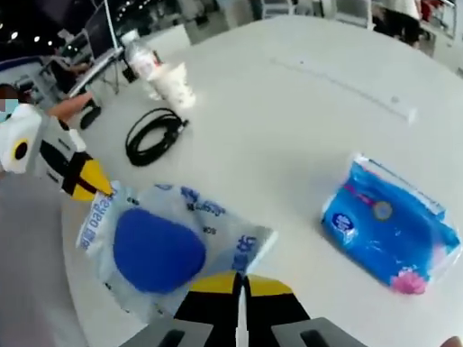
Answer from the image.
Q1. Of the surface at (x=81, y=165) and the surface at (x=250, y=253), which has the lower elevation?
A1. The surface at (x=250, y=253)

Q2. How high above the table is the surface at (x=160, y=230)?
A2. 2.4 centimeters

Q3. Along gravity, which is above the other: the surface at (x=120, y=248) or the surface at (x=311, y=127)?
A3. The surface at (x=120, y=248)

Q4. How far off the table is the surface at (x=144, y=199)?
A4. 1.8 centimeters

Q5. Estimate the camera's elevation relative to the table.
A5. 16.6 centimeters

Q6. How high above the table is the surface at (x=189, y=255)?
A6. 2.4 centimeters

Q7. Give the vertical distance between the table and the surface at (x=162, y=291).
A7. 1.8 centimeters

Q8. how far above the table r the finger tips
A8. 2.9 centimeters

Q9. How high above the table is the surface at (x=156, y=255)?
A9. 2.4 centimeters

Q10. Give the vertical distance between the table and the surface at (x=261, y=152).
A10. 0.0 centimeters

